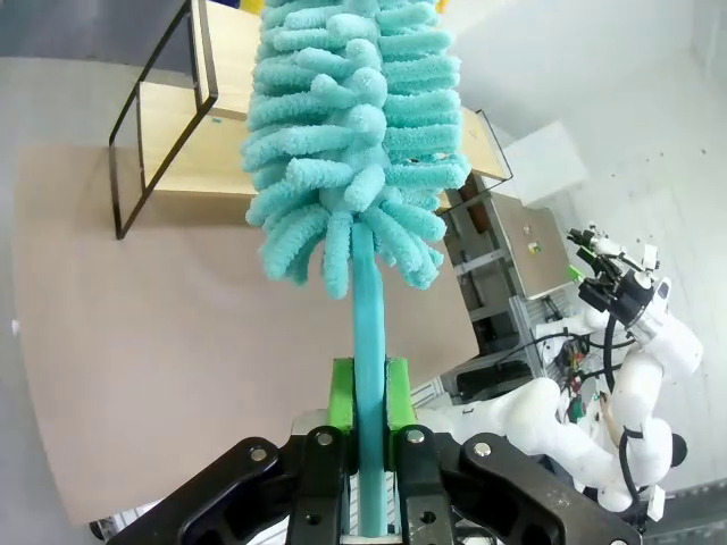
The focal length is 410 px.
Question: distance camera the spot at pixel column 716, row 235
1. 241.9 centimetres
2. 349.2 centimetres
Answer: 1.

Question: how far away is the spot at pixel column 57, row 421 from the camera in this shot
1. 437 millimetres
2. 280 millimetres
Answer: 1.

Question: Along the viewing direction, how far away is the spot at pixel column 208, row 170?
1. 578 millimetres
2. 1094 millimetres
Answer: 1.

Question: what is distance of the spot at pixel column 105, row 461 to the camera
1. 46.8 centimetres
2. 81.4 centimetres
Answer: 1.

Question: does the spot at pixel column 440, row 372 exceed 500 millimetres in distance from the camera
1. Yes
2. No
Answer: 1.

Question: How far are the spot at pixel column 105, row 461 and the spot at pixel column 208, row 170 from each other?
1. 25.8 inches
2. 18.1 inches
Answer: 2.

